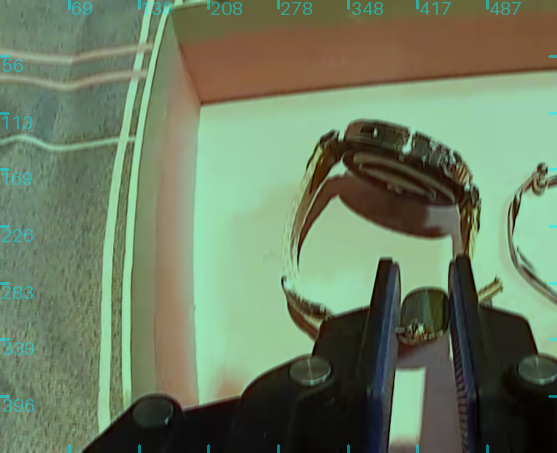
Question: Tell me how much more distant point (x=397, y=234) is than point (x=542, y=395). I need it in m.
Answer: 0.092 metres

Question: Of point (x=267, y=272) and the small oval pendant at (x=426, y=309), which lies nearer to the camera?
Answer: the small oval pendant at (x=426, y=309)

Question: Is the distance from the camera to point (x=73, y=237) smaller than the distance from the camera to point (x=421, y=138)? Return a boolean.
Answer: false

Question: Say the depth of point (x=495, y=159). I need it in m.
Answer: 0.165 metres

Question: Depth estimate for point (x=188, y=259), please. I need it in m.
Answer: 0.162 metres

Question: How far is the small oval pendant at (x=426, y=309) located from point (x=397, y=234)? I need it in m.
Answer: 0.040 metres

